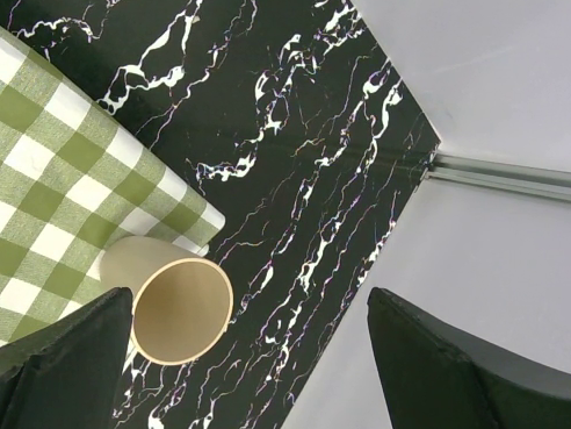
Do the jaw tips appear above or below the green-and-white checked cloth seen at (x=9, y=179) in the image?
below
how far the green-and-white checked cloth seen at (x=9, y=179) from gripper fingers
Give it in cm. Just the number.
24.2
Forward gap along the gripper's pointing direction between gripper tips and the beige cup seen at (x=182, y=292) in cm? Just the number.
11.8
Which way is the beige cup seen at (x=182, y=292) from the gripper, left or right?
left
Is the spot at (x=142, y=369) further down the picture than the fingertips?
yes
